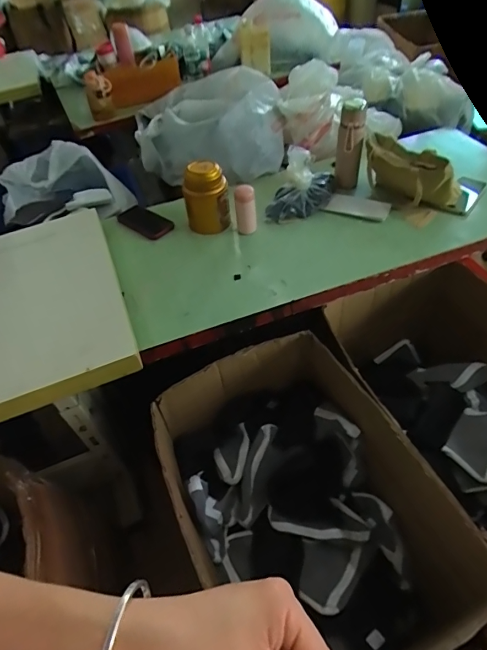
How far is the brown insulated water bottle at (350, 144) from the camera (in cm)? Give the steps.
Opposite edges: (356, 98), (344, 190)
Physical size ≈ 24.6 cm
Size in the image = √((356 − 344)² + (190 − 98)²) = 93 px
Focal length ≈ 420 px
Depth = focal length × physical size / size in the image = 420 × 24.6 / 93 = 111.1 cm
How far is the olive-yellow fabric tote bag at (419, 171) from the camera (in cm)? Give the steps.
Opposite edges: (367, 160), (460, 189)
Physical size ≈ 25.3 cm
Size in the image = √((460 − 367)² + (189 − 160)²) = 97 px
Depth = focal length × physical size / size in the image = 420 × 25.3 / 97 = 109.5 cm
